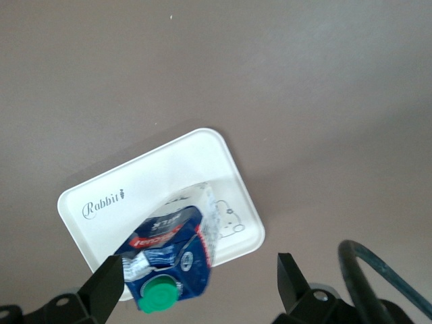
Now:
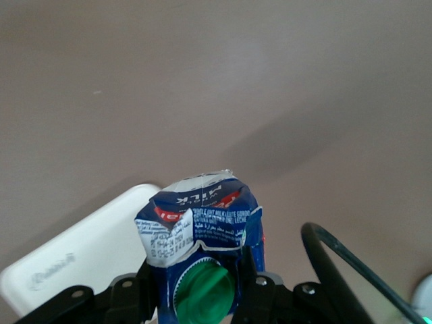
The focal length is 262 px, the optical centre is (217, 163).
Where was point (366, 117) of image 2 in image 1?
out of view
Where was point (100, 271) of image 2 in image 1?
[150, 213]
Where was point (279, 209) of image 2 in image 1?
[357, 183]
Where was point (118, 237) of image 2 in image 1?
[172, 182]
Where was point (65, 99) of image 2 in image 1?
[137, 23]
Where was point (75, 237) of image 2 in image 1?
[129, 174]
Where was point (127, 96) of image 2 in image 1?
[202, 25]
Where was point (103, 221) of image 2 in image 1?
[159, 162]
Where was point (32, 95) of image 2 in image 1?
[105, 15]
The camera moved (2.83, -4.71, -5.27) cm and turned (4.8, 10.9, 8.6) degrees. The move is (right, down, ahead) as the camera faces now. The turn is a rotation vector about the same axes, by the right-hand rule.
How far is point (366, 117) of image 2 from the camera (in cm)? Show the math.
In image 1: out of view, so can't triangulate
Estimated depth ~ 50.6 cm
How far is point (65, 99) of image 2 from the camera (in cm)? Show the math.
In image 1: (137, 23)
Lens distortion: small
With the camera's turn undone = (137, 23) rotated by (-4.8, -10.9, -8.6) degrees = (63, 57)
Disparity in y = 57 - 99 = -42 px
Pixels from centre = 57 - 163 = -106 px
Depth = (focal length * move down - pixels from centre * move ahead) / disparity = (262 * (-4.71) - (-106) * (-5.27)) / (-42) = (-1234.02 - 558.62) / (-42) = -1792.64 / (-42) = 42.7 cm
